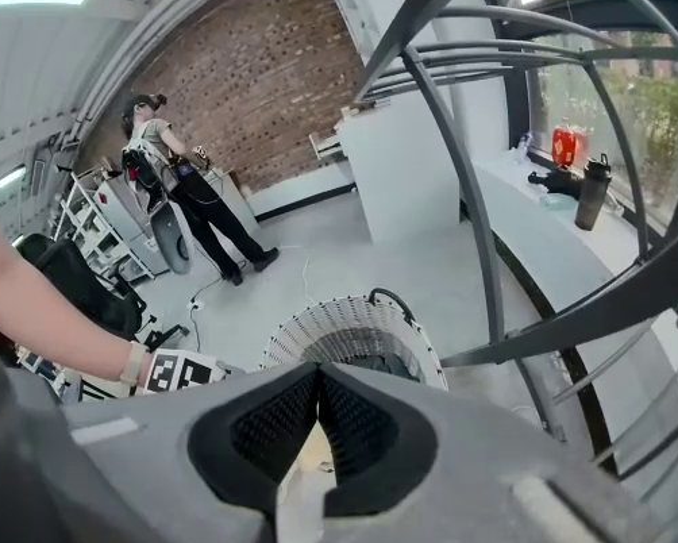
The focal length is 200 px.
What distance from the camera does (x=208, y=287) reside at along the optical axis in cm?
162.1

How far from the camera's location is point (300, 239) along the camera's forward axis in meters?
1.709

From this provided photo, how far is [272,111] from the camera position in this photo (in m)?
1.624

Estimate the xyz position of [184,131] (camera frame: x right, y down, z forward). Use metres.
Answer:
(-1.715, -1.580, 1.640)

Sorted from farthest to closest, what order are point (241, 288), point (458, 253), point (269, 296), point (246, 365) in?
1. point (241, 288)
2. point (269, 296)
3. point (458, 253)
4. point (246, 365)

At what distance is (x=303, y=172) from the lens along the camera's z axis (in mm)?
2063

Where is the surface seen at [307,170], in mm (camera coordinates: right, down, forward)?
(-333, -1093, 2051)

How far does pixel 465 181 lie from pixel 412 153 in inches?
37.55

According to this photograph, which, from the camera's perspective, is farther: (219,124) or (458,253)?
(219,124)

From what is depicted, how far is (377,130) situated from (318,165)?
4.196ft

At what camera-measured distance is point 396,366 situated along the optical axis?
0.575 meters

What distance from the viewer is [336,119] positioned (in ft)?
5.585

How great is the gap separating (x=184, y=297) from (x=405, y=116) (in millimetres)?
2209

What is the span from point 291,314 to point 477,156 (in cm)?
135.5

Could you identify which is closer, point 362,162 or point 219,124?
point 362,162

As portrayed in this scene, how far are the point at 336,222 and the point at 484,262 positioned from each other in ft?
5.212

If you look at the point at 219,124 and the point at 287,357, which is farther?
the point at 219,124

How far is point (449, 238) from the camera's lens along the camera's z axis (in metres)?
1.160

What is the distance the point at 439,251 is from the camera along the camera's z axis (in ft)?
3.642

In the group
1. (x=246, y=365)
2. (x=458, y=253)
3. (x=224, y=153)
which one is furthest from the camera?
(x=224, y=153)

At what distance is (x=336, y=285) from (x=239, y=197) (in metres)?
1.740

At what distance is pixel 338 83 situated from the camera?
4.804ft

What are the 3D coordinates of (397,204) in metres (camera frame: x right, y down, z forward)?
(0.350, -0.391, 1.153)
